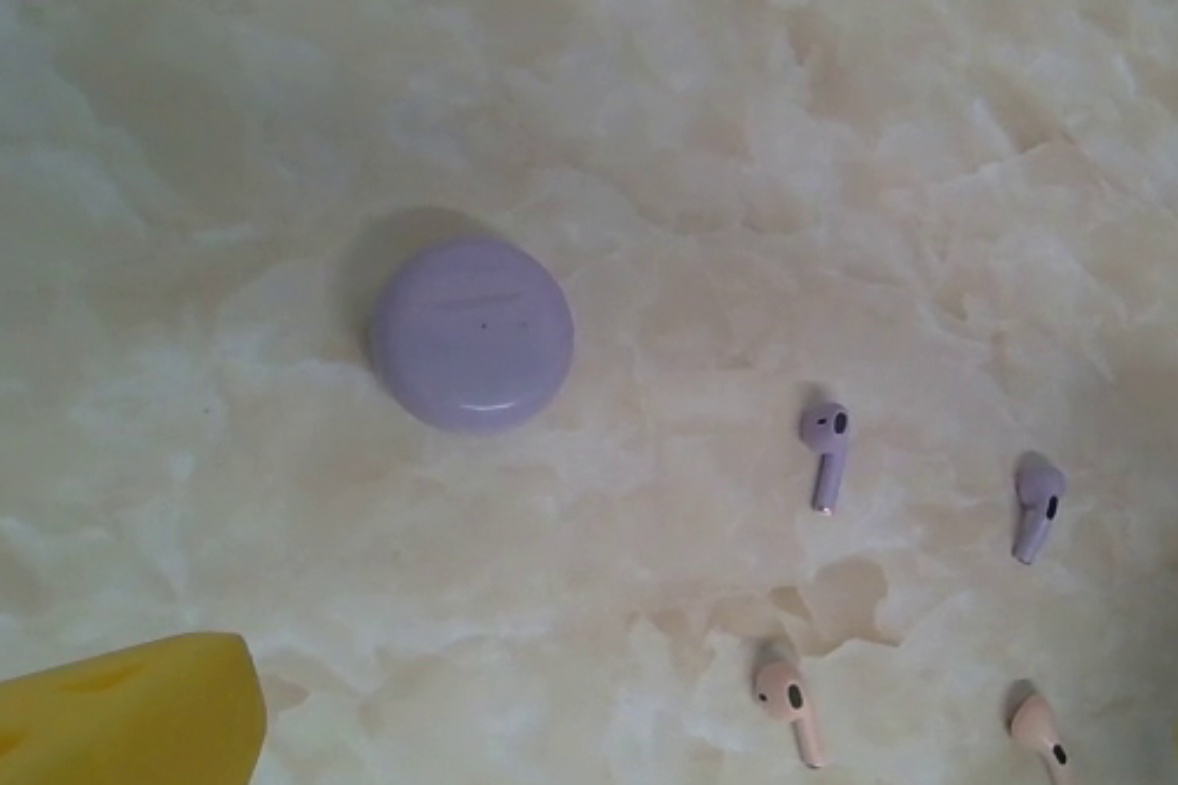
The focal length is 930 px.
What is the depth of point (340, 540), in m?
0.22
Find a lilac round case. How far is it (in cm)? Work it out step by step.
Location: (471, 331)
Opposite edges: (403, 265), (543, 405)
Span in the image = √((543 − 403)² + (405 − 265)²) = 198 px
True span ≈ 4.7 cm
Distance from the camera = focal length × true span ÷ span in the image = 930 × 4.7 ÷ 198 = 22.1 cm
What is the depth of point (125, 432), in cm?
20.4
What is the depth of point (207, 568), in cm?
20.5
